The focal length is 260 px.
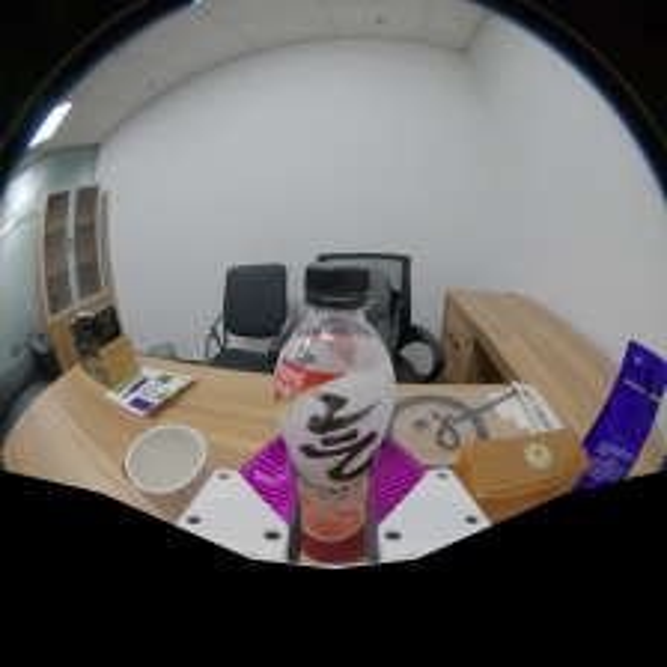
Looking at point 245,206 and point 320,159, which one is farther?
point 245,206

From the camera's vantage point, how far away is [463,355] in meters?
0.812

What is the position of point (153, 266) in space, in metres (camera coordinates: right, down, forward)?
(-1.413, -0.518, 1.625)

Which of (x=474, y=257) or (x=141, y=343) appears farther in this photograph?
(x=141, y=343)

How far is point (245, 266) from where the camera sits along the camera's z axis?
131.4cm

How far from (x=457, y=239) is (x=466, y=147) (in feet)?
1.959

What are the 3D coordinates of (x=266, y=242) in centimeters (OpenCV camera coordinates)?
(-40.2, -53.7, 145.7)

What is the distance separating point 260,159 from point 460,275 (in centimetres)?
137.1

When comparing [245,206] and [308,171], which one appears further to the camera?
[245,206]

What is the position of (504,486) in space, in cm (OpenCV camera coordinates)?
(13.6, 12.3, 14.4)

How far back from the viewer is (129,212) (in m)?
1.478

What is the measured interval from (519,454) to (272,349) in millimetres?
872

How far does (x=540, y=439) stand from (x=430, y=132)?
1569 millimetres

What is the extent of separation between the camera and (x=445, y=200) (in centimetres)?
121.4

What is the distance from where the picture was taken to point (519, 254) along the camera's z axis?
3.490 feet

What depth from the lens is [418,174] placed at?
1185 mm

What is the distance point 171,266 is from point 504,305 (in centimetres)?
204.9

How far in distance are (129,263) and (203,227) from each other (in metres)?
0.923

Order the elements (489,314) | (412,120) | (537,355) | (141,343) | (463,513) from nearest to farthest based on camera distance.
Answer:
(463,513) → (537,355) → (489,314) → (412,120) → (141,343)

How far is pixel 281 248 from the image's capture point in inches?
57.44

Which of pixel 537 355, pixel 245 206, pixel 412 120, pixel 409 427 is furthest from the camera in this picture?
pixel 245 206

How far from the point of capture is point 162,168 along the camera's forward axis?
1.323 m

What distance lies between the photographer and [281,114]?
1133mm
